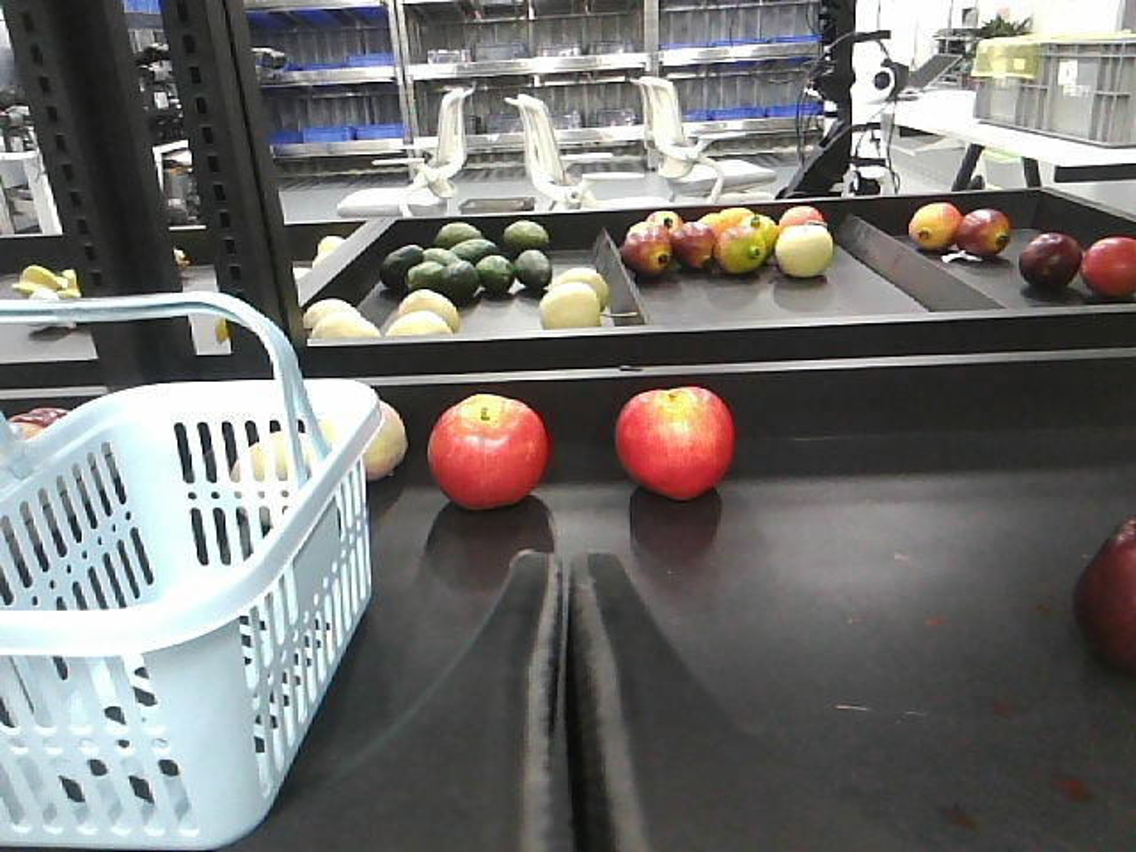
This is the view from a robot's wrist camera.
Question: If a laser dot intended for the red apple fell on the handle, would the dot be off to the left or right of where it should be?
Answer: left

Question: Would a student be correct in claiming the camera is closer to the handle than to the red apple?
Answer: yes

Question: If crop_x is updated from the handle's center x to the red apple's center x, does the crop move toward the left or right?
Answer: right

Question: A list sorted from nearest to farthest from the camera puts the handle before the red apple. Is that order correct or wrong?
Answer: correct

